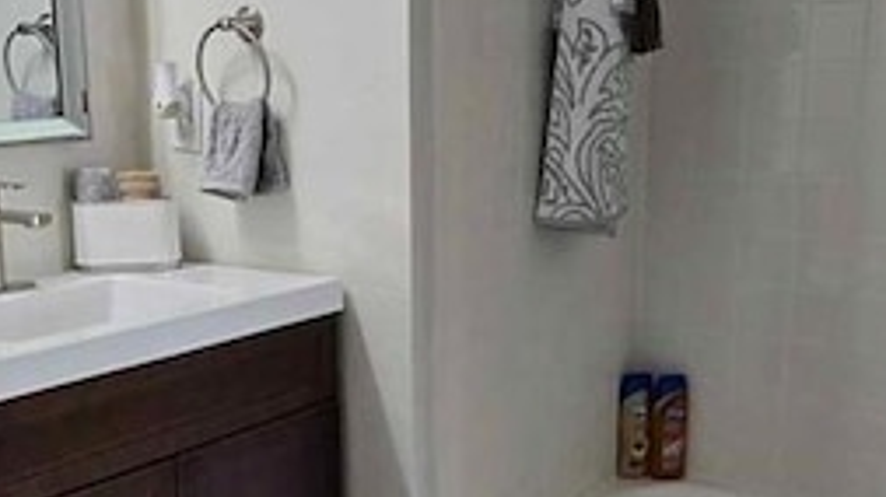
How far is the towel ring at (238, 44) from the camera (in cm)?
204.3
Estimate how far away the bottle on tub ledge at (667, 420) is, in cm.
262.7
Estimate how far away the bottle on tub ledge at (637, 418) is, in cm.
264.3
